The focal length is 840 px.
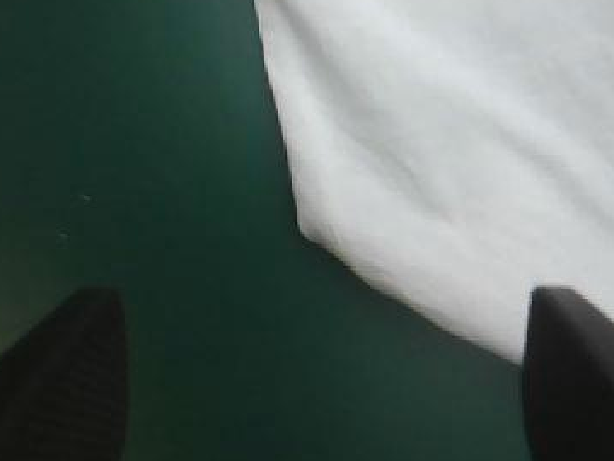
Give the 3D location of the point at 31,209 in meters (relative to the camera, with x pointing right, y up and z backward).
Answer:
(-0.084, 0.007, -0.260)

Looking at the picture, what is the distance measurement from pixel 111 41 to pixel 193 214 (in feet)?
0.194

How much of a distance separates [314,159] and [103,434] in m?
0.144

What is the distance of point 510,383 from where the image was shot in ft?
0.857

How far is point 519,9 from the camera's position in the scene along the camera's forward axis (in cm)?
25.2

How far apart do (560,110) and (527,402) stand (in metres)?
0.153

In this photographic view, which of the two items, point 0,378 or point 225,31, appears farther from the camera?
point 225,31

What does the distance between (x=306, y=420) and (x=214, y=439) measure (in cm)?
2.8

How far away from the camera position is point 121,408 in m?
0.121

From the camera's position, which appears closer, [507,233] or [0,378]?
[0,378]

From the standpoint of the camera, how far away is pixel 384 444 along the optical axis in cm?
26.2

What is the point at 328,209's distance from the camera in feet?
0.817

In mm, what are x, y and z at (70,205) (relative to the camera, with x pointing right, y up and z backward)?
(-72, 8, -260)

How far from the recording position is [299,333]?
10.27 inches

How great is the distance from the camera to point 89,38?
257 mm

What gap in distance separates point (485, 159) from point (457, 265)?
0.033 meters

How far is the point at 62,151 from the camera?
0.259m

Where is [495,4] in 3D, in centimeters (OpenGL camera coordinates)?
(5.8, 6.9, -25.1)

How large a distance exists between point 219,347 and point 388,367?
0.051 m

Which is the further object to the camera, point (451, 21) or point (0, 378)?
point (451, 21)

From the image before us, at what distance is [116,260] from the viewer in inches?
10.24
